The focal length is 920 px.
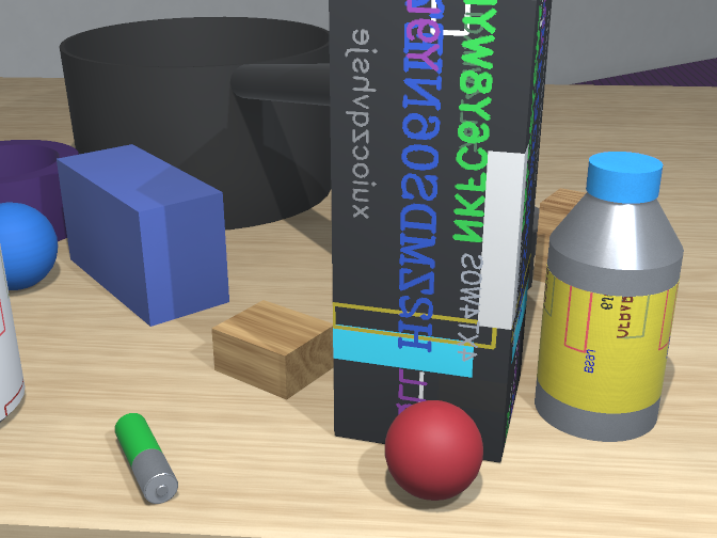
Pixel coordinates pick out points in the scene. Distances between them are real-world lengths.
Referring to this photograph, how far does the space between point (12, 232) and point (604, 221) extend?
0.33 metres

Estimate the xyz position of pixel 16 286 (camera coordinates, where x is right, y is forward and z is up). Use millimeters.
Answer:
(-201, 542, -10)

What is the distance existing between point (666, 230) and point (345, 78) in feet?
0.49

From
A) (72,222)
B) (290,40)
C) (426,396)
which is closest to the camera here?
(426,396)

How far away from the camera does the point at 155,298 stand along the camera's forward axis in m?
0.51

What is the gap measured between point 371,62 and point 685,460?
21.8 cm

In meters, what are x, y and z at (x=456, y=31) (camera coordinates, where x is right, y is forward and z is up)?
(0.035, 0.331, 0.085)

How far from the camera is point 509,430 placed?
1.387 ft

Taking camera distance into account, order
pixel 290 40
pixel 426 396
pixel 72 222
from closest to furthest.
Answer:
1. pixel 426 396
2. pixel 72 222
3. pixel 290 40

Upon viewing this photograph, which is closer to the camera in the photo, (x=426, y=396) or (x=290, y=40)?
(x=426, y=396)

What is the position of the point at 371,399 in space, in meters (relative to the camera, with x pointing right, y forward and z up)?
(0.006, 0.404, -0.057)

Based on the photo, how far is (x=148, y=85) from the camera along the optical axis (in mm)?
599

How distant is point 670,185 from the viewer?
2.401ft

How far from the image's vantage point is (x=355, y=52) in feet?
1.13

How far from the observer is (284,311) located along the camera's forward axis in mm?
478

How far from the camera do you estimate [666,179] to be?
2.439ft

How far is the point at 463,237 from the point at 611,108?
644mm

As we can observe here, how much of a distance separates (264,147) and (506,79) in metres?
0.32

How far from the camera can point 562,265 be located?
1.299 feet

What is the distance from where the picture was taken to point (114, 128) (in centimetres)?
62.2

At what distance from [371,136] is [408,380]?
0.11 meters

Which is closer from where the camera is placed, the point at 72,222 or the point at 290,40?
the point at 72,222
